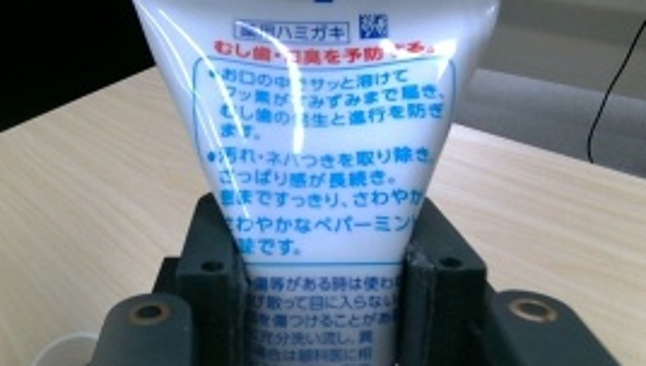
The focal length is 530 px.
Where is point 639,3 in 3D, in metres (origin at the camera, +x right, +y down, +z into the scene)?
(0.670, -0.383, 1.210)

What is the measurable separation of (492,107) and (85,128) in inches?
51.61

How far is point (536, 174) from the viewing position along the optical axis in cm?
36.9

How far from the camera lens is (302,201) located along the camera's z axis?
0.082 metres

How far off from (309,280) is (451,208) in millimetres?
271

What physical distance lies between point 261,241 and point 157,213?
0.931 feet

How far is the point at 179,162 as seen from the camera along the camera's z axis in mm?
399

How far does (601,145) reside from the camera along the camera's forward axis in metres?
1.413

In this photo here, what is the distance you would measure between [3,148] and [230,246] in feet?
1.436

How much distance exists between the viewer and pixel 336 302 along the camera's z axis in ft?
0.276

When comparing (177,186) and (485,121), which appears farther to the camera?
(485,121)

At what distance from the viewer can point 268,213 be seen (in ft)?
0.271

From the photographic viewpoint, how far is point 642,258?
30.0 centimetres

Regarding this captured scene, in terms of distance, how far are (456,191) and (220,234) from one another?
11.38 inches

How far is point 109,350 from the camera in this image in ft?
0.200

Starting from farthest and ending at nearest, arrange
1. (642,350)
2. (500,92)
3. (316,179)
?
(500,92) → (642,350) → (316,179)

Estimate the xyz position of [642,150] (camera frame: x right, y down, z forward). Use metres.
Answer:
(0.766, -0.077, 1.364)

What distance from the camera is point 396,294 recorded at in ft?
0.284

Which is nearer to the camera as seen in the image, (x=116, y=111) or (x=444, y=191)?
(x=444, y=191)

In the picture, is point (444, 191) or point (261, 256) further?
point (444, 191)

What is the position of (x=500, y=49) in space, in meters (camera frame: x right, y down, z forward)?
(0.460, -0.352, 1.452)

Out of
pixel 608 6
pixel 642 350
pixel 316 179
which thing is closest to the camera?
pixel 316 179
